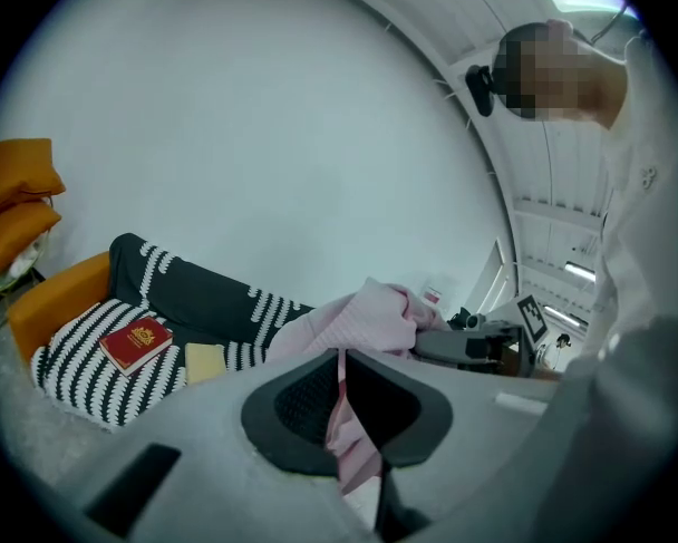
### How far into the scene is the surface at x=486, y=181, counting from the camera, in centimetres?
It's roughly 152.0 centimeters from the lens.

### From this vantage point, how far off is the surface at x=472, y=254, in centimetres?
It's about 179.3 centimeters away.

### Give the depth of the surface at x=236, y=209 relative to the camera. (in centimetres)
The surface at x=236, y=209 sits about 73.1 centimeters away.

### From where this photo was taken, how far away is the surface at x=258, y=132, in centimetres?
The depth is 64.2 centimeters.

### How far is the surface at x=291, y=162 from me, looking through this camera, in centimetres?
I'd estimate 76.2 centimeters.

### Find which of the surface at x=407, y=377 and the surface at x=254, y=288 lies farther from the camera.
The surface at x=254, y=288 lies farther out.

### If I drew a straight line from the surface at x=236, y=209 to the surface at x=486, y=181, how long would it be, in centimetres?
Roughly 259.0 centimeters in a straight line.

